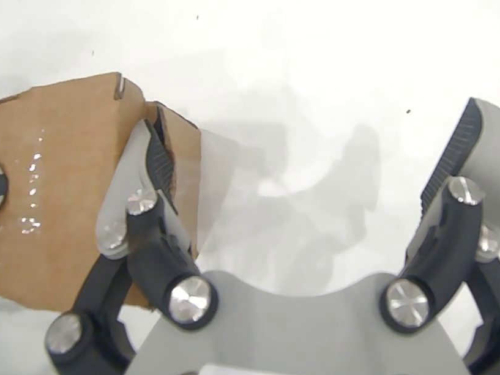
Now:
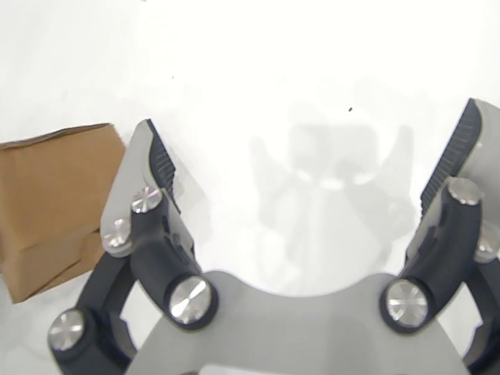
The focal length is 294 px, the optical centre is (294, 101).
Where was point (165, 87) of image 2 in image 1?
[185, 26]
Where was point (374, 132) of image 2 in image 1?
[430, 142]
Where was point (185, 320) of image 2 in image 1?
on the gripper
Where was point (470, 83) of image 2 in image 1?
out of view
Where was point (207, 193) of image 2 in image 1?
[221, 172]
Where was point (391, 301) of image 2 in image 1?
on the gripper
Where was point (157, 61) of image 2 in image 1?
out of view
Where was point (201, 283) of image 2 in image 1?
on the gripper
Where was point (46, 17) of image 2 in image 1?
out of view
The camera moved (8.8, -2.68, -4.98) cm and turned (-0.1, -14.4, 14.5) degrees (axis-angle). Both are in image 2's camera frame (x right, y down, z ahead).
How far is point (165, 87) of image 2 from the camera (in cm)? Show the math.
In image 1: (185, 26)
Lens distortion: small
Corrected for the turn = (185, 26) rotated by (0.1, 14.4, -14.5) degrees = (249, 49)
Parallax in x = 249 − 165 = 84 px
Pixels from centre = 249 − 294 = -45 px
Depth = (focal length × move right − pixels from centre × move ahead) ÷ parallax = (294 × 8.8 − (-45) × (-4.98)) ÷ 84 = (2587.2 − 224.1) ÷ 84 = 2363.1 ÷ 84 = 28.1 cm
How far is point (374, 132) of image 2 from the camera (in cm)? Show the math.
In image 1: (430, 142)
Lens distortion: small
Corrected for the turn = (430, 142) rotated by (0.1, 14.4, -14.5) degrees = (541, 97)
Parallax in x = 541 − 374 = 167 px
Pixels from centre = 541 − 294 = 247 px
Depth = (focal length × move right − pixels from centre × move ahead) ÷ parallax = (294 × 8.8 − 247 × (-4.98)) ÷ 167 = (2587.2 − (-1230.06)) ÷ 167 = 3817.26 ÷ 167 = 22.9 cm
